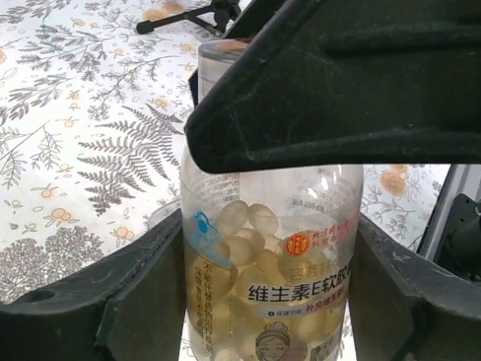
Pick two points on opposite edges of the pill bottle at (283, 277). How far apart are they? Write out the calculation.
Physical span: about 4.4 cm
Opposite edges: (185, 269), (347, 283)
Span in the image = sqrt((347 - 185)^2 + (283 - 269)^2) = 163 px
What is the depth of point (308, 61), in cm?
8.0
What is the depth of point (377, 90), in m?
0.082
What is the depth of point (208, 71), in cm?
9.9
